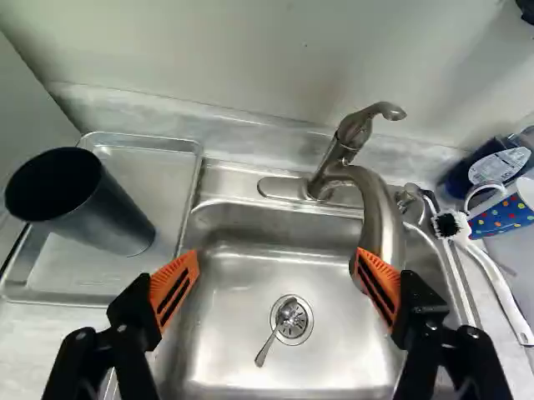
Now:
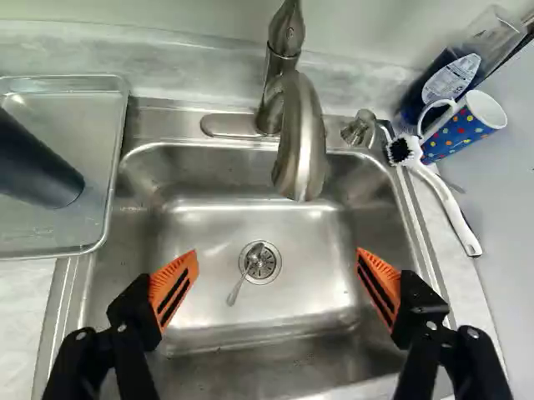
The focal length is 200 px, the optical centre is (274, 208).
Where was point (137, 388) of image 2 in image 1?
on the gripper
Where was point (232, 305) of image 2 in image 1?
[261, 366]
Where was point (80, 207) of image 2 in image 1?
[148, 257]
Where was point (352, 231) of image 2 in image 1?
hidden
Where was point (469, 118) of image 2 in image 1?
[520, 206]
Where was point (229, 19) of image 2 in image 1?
[298, 106]
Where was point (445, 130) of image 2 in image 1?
[495, 212]
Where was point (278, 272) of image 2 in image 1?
[309, 334]
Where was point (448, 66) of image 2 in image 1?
[497, 154]
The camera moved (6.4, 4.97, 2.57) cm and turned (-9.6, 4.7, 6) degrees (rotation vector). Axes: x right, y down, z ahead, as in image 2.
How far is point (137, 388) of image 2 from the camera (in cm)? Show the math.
Same point in image 1: it moves with the camera, so can't triangulate
Depth by eye ≈ 7.9 cm
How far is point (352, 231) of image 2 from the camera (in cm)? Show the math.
Same point in image 1: hidden, so can't triangulate
Depth by eye ≈ 55.0 cm
